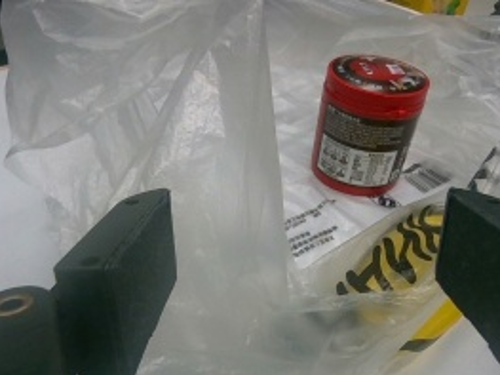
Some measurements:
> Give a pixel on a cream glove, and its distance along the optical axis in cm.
I can't spot any cream glove.
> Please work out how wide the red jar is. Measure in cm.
~6 centimetres
